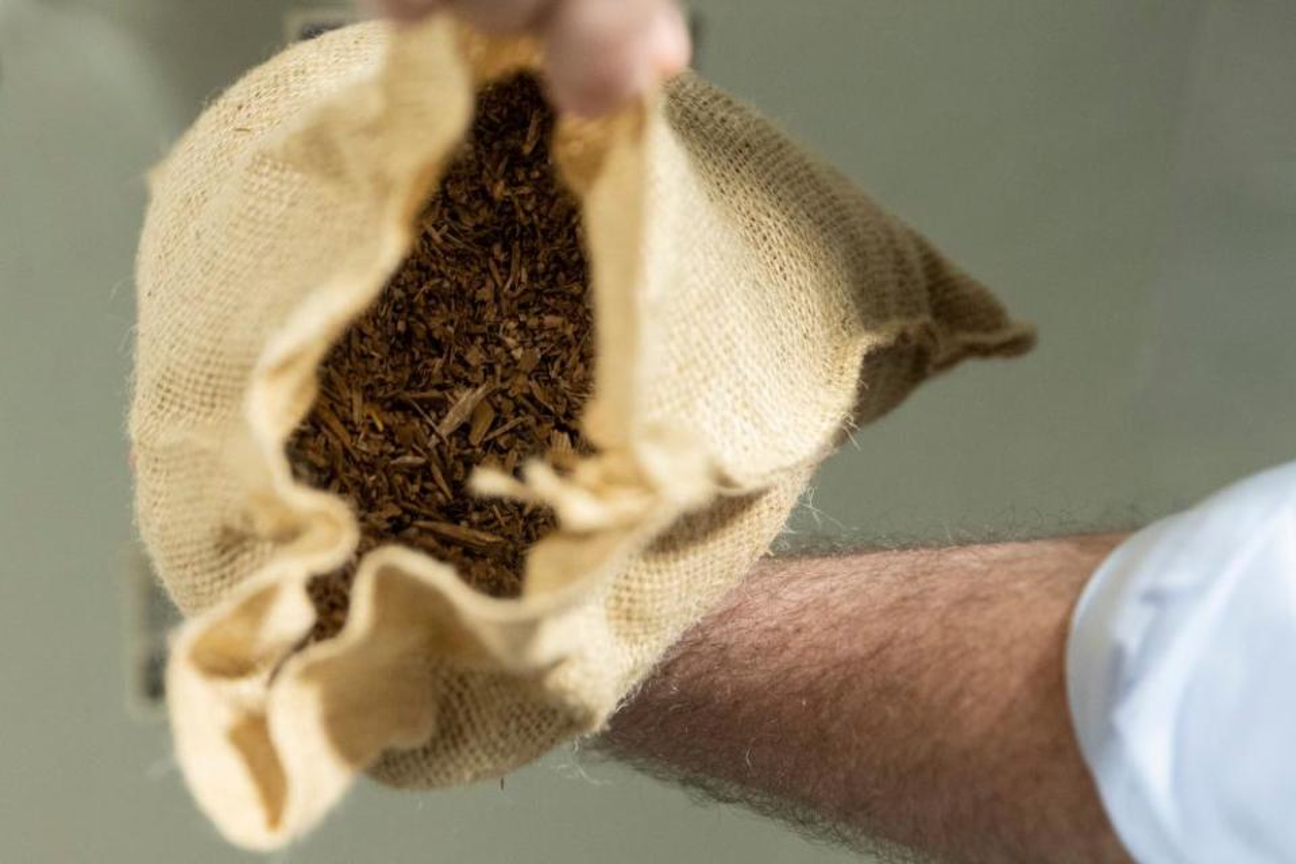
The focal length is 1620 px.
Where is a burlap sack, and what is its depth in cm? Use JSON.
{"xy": [664, 411], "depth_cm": 40.3}
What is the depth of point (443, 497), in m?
0.434
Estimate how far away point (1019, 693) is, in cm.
41.5
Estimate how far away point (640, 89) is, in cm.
36.9
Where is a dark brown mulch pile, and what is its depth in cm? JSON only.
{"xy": [462, 363], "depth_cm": 44.1}
